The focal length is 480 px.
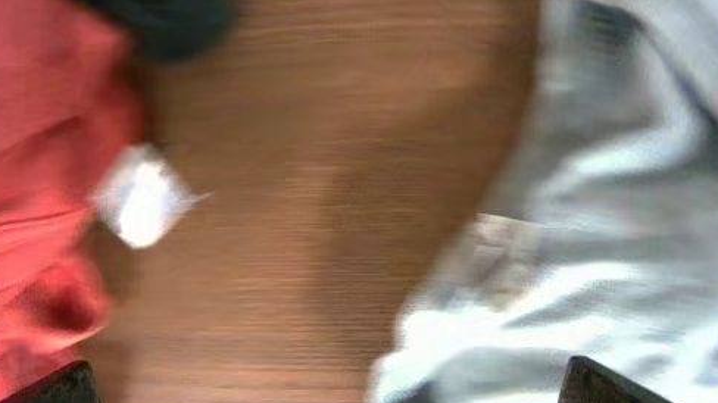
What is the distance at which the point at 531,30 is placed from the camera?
192mm

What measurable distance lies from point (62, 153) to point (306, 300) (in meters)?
0.116

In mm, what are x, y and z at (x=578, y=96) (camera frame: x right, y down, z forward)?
(83, -40, 186)

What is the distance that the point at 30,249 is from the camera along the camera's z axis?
0.181m

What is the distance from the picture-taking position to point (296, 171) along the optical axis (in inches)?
8.10

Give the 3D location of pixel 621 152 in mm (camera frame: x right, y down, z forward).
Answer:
(96, -18, 180)

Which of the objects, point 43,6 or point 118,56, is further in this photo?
point 118,56

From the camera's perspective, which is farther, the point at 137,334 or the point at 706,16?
the point at 137,334

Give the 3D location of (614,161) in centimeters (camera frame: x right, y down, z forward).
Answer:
(9.3, -1.5, 18.0)

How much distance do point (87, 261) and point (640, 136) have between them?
9.50 inches

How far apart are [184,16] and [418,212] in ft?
0.415

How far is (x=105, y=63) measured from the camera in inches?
7.67

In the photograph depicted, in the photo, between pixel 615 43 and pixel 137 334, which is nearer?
pixel 615 43

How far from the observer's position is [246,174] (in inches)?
8.24

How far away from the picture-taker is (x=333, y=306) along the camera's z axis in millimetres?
201

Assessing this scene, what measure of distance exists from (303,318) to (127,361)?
0.090m

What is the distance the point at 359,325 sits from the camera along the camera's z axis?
0.199 meters

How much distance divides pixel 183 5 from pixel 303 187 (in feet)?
0.296

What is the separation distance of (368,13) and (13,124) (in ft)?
0.478

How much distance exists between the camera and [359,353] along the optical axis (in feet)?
0.651

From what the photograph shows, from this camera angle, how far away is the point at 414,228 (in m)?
0.197
